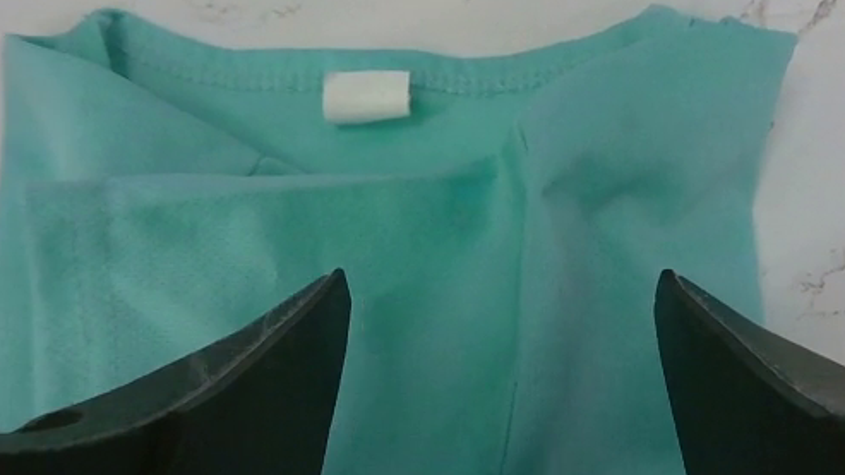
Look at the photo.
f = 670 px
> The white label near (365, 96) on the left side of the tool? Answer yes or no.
yes
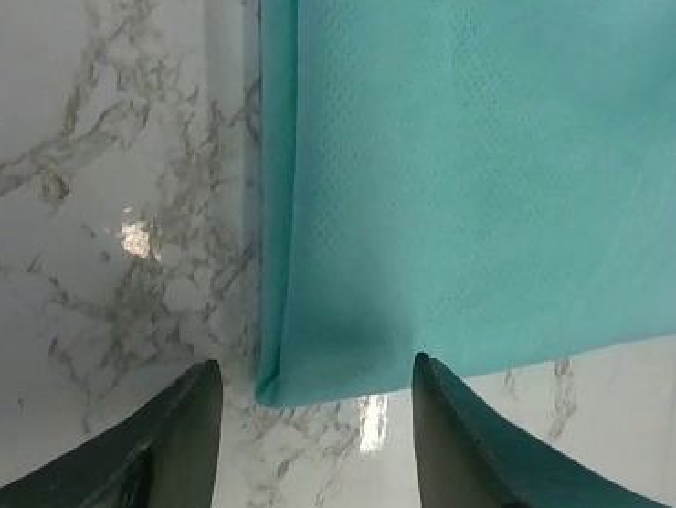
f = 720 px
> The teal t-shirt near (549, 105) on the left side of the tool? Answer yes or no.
no
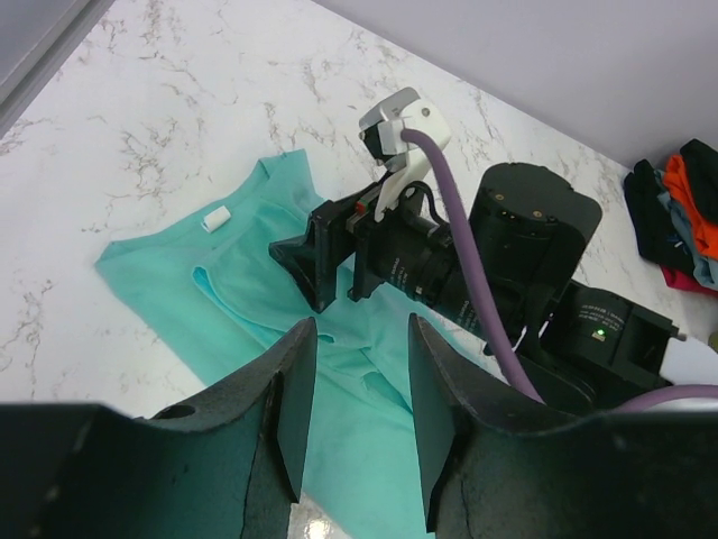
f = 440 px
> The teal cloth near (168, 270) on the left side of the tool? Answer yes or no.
yes
